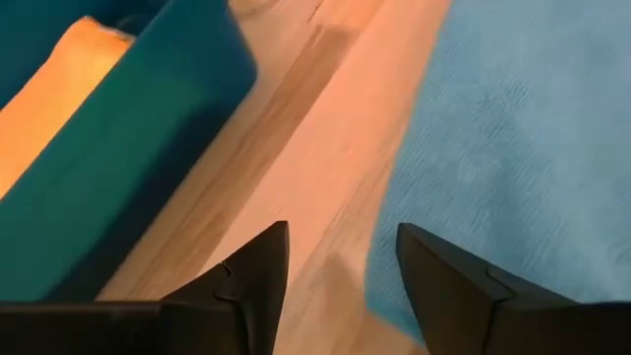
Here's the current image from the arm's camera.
[request] Suppose the orange cloth at (91,47) moved straight down the image without any sideways drift. Would it end up in the left half of the frame?
[reply] Yes.
[request] Suppose the cyan cloth at (511,177) moved straight down the image without any sideways drift. Would it end up in the right half of the frame?
[reply] Yes.
